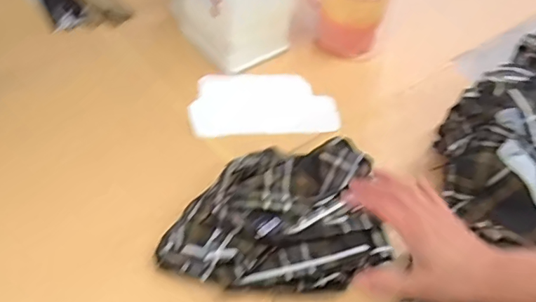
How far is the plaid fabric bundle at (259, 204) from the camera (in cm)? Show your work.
Opposite edges: (156, 261), (381, 221)
Actual size ~ 28.9 cm
Apparent size = sqrt((381 - 156)**2 + (261 - 221)**2) = 229 px
Focal length ~ 500 px
Depth = focal length * actual size / apparent size = 500 * 28.9 / 229 = 63.1 cm
